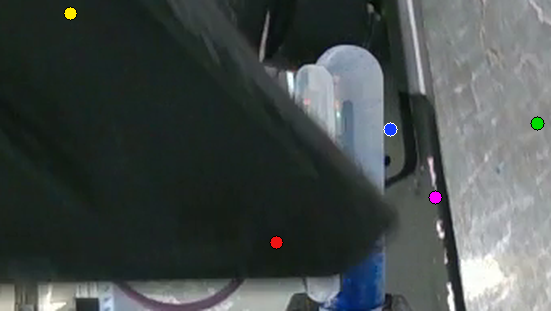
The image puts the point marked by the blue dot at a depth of 390 mm.
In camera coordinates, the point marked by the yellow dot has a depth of 76 mm.
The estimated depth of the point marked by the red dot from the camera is 81 mm.
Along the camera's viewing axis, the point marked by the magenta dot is 363 mm out.
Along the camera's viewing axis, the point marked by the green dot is 315 mm out.
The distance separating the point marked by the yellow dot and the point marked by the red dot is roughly 32 mm.
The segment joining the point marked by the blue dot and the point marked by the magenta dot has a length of 49 mm.
